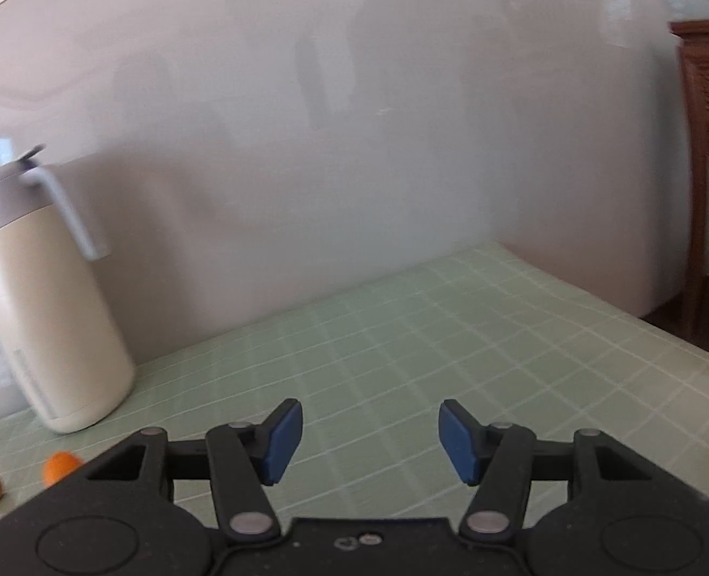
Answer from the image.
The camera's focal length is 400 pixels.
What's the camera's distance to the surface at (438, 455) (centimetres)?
21.0 cm
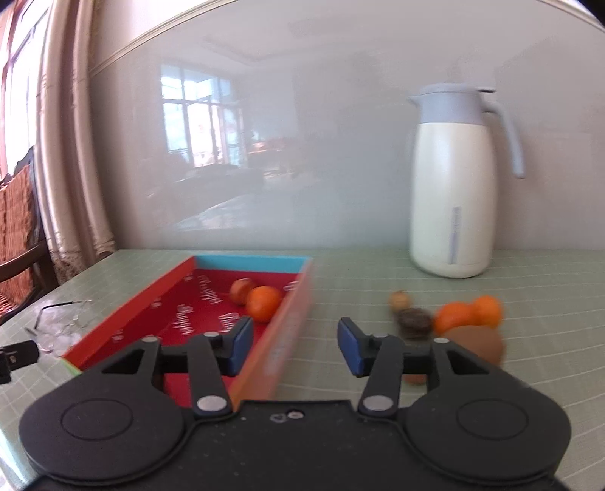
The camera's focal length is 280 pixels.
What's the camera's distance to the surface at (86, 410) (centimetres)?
4.4 cm
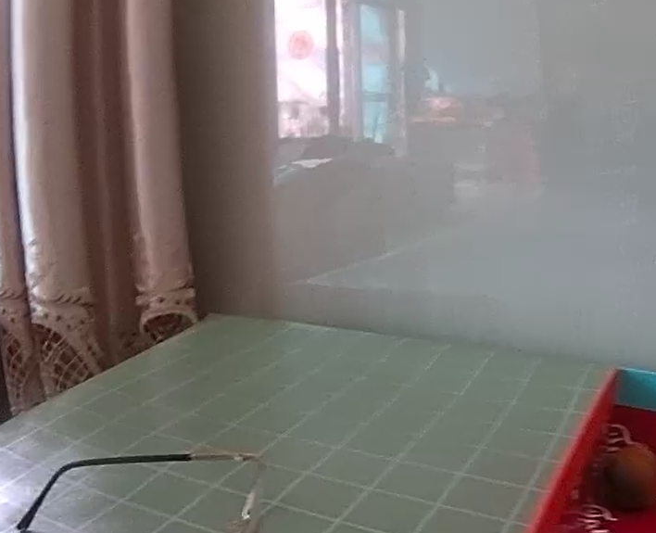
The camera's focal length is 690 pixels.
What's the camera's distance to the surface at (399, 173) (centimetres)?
59.4 cm
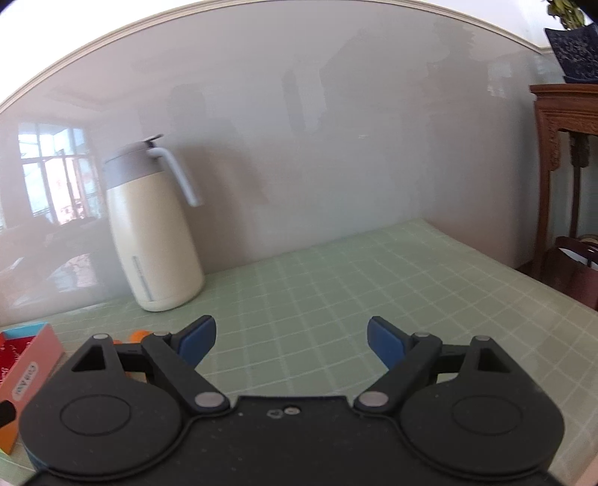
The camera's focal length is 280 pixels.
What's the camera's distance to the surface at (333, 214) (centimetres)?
54.1 cm
